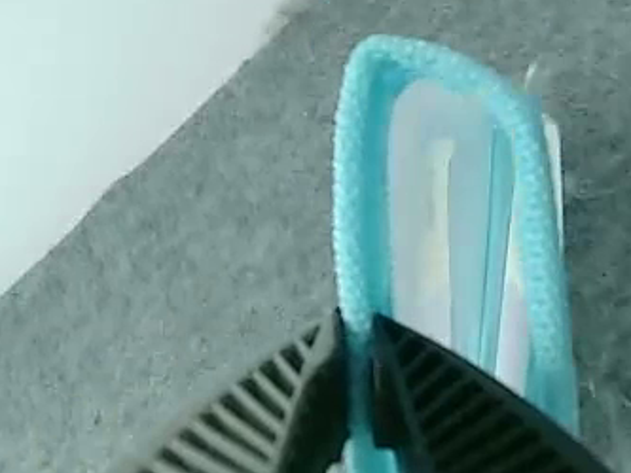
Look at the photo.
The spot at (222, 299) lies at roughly 42.6 centimetres from the camera.
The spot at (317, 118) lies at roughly 43.4 centimetres from the camera.
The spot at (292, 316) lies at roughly 39.5 centimetres from the camera.
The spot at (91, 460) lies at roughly 43.7 centimetres from the camera.
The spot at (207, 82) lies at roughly 50.8 centimetres from the camera.
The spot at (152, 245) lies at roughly 47.1 centimetres from the camera.
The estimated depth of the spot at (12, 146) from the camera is 48.8 centimetres.
